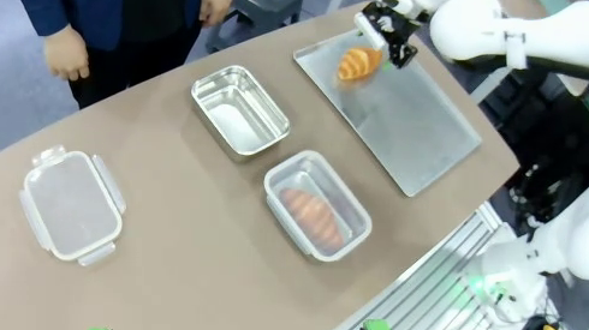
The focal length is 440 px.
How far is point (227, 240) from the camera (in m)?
0.752
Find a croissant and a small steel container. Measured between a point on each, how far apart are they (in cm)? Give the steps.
Croissant: at (360, 61), depth ≈ 90.7 cm
Small steel container: at (244, 119), depth ≈ 84.8 cm
Offset in the image plane ≈ 30.1 cm
Depth offset = 90.7 − 84.8 = 5.9 cm
Total distance = √(offset in the image plane² + depth offset²) = √(30.1² + 5.9²) = 30.7 cm
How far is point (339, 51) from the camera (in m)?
0.966
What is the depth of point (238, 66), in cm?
82.5
